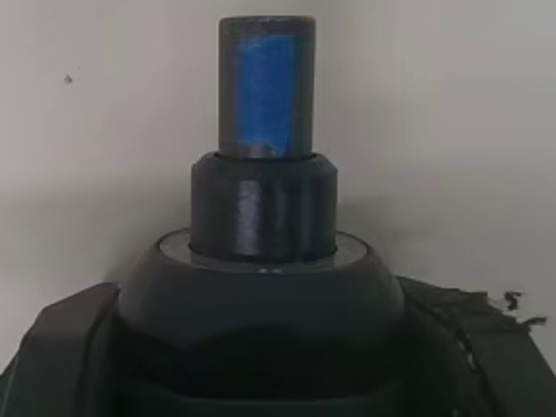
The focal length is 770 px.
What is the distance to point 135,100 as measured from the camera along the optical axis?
0.307ft

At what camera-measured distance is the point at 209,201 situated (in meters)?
0.086

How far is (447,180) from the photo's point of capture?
0.098m

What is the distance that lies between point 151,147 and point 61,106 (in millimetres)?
12

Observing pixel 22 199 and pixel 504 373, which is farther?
pixel 22 199

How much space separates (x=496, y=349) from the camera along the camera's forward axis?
0.253 ft

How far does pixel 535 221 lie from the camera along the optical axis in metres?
0.101

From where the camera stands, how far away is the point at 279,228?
84mm

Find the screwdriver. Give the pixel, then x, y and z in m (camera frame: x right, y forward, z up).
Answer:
[258,408], at (-0.002, 0.078, -0.020)

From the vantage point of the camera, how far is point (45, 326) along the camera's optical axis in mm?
80

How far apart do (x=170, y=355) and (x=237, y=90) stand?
0.031 metres

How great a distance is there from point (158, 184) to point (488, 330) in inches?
1.65

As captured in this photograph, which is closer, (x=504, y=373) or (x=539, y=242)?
(x=504, y=373)

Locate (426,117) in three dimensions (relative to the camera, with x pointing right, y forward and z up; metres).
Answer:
(0.018, 0.096, 0.011)

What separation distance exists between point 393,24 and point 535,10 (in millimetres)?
18

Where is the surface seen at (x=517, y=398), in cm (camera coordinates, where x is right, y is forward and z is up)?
(2.1, 7.1, -1.7)

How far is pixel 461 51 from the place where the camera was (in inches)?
3.80
